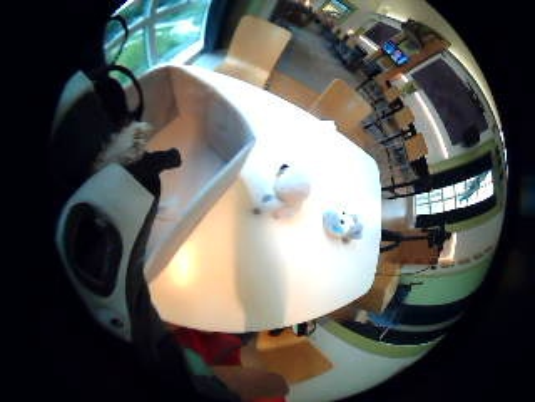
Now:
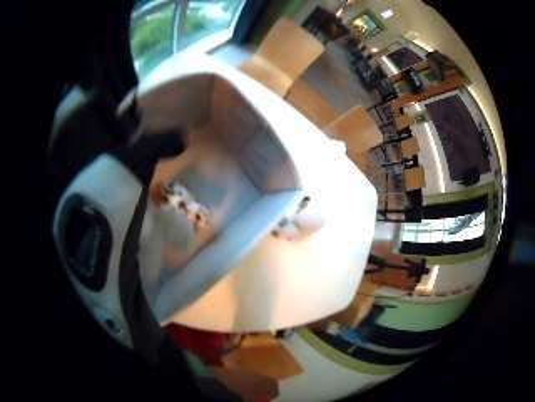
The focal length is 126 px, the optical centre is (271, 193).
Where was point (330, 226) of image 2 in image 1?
[328, 201]
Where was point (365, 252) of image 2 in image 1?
[377, 228]
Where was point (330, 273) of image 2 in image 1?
[339, 255]
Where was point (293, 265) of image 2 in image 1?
[291, 249]
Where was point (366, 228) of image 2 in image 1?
[373, 201]
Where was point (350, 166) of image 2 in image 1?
[339, 138]
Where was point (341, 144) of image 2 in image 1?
[332, 123]
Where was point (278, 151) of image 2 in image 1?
[228, 112]
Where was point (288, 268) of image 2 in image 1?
[286, 253]
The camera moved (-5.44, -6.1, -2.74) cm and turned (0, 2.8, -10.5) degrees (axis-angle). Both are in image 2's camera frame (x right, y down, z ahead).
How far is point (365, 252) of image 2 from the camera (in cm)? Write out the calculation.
Match in image 1: (377, 228)
Lens distortion: too large to triangulate
Depth ~ 54.3 cm
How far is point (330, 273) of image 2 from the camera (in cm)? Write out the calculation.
Match in image 1: (339, 255)
Lens distortion: too large to triangulate
Depth ~ 40.8 cm
